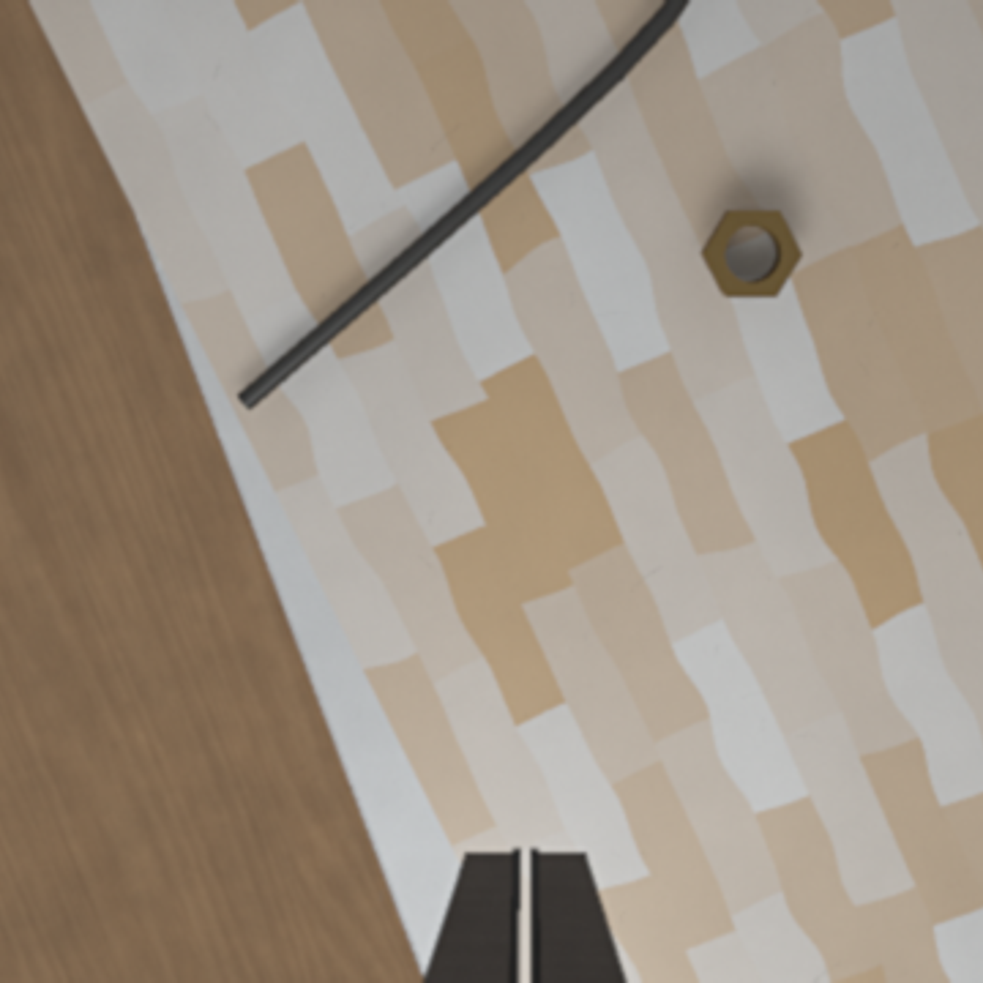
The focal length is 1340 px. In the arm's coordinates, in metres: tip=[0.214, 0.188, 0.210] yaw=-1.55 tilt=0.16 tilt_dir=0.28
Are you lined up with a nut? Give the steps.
Nut: at (782, 260)
Where the gripper would land: (566, 431)
Gap right in the picture ≈ 0.063 m
Gap up in the picture ≈ 0.054 m
Picture right, in the arm's axes = (cos(yaw), sin(yaw)) = (cos(-1.55), sin(-1.55)) = (0.021, -1.000)
Picture up, in the arm's axes = (-sin(yaw), cos(yaw)) = (1.000, 0.021)
Move = gap right * picture right + gap up * picture up = 0.063 * (0.021, -1.000) + 0.054 * (1.000, 0.021) = (0.055, -0.062) m
New position = tip + move = (0.214, 0.188) + (0.055, -0.062) = (0.269, 0.126) m
Distance to move = sqrt(0.055^2 + (-0.062)^2) = 0.083 m
Lined up (within 0.02 m)? 0.083 >= 0.02, so no
